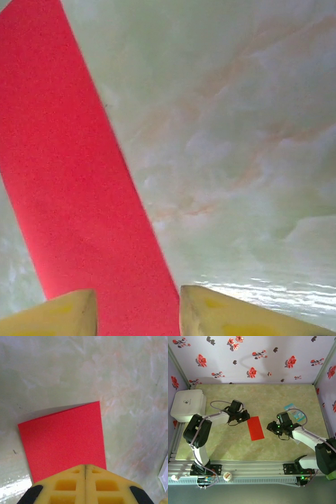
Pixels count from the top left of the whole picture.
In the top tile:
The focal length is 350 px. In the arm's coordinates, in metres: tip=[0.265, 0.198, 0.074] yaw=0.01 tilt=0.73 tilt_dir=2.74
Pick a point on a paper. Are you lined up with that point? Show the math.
Paper: at (66, 192)
Spot straight below the gripper: (234, 236)
Error right in the image ≈ -0.098 m
Error up in the image ≈ 0.006 m
Image right, in the arm's axes = (cos(yaw), sin(yaw)) = (cos(0.01), sin(0.01)) = (1.000, 0.010)
Image up, in the arm's axes = (-sin(yaw), cos(yaw)) = (-0.010, 1.000)
Move = error right × image right + error up × image up = -0.098 × (1.000, 0.010) + 0.006 × (-0.010, 1.000) = (-0.098, 0.005) m
Target = tip + move = (0.265, 0.198) + (-0.098, 0.005) = (0.167, 0.203) m
Distance to move = √((-0.098)² + 0.005²) = 0.098 m
Lined up (within 0.02 m)? 0.098 ≥ 0.02, so no
